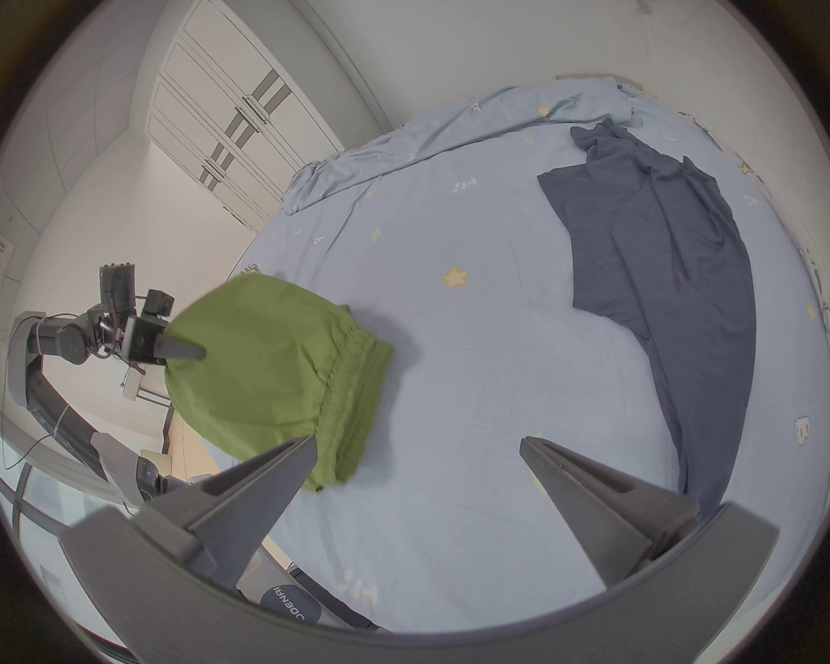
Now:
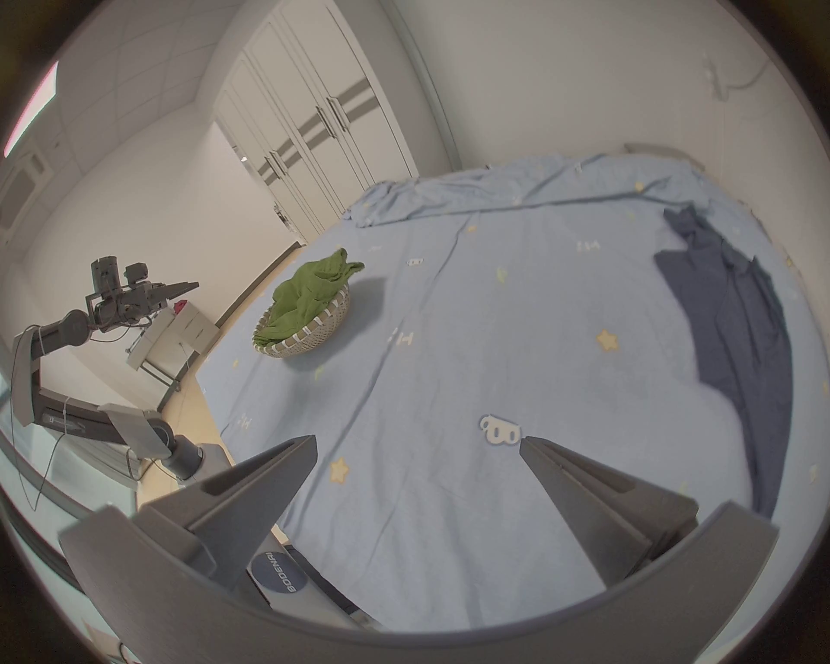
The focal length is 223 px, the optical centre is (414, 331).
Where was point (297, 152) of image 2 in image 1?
[229, 153]
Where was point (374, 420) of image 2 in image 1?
hidden
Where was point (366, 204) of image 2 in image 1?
[294, 191]
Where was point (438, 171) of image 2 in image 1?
[361, 141]
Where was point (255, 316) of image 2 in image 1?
hidden
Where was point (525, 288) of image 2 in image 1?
[392, 243]
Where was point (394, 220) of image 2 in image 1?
[314, 202]
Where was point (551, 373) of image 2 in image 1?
[393, 321]
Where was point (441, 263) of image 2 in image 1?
[336, 235]
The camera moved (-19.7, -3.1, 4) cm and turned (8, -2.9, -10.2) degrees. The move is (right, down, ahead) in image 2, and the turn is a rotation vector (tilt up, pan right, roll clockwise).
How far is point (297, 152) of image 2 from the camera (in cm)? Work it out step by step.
Match in image 1: (229, 153)
Lens distortion: too large to triangulate
Depth ≈ 128.4 cm
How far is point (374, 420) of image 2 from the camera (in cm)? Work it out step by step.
Match in image 1: hidden, so can't triangulate
Depth ≈ 32.1 cm
